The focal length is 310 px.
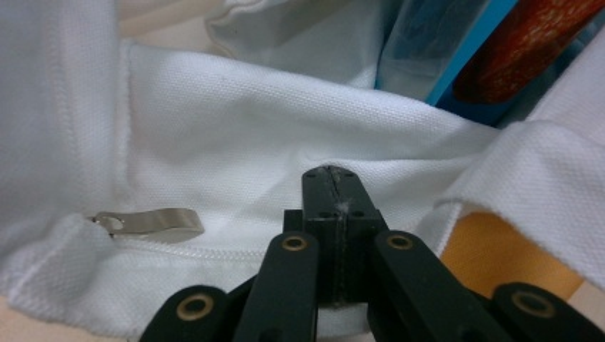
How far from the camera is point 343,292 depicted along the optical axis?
0.271 ft

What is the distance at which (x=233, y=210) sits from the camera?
0.146 m

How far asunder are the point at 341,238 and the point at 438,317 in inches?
1.25

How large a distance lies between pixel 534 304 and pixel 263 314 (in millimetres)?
50

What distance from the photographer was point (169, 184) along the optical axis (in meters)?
0.145

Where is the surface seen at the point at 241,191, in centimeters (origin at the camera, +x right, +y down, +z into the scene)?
(-2.8, 0.9, 14.4)

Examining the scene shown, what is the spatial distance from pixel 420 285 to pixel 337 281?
0.028 m

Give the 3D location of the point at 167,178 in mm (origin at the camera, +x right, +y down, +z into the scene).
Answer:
(-64, 4, 146)

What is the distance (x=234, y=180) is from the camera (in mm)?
143

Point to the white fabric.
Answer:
(236,143)

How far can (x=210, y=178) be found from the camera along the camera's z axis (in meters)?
0.144

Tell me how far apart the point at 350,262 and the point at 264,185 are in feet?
0.231

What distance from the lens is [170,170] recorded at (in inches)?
5.71

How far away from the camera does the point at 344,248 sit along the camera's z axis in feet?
0.264

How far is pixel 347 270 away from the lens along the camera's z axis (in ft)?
0.267
